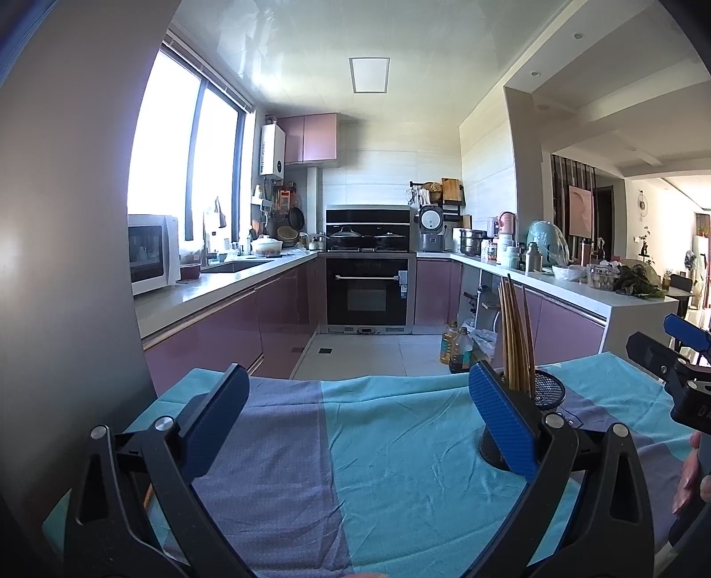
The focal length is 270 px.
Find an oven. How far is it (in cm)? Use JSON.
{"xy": [369, 287], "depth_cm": 254.7}
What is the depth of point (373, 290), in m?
2.551
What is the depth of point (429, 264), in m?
2.462
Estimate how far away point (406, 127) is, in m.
2.742
